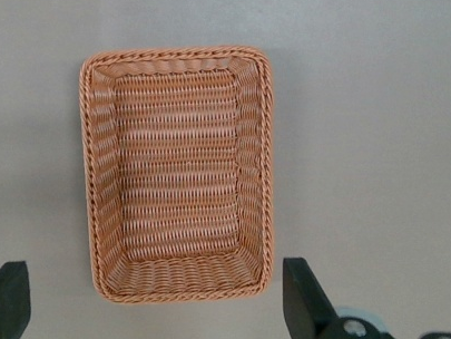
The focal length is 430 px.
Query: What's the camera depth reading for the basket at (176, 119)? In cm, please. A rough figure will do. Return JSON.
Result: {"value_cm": 60}
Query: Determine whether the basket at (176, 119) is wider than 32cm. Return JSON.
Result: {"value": false}
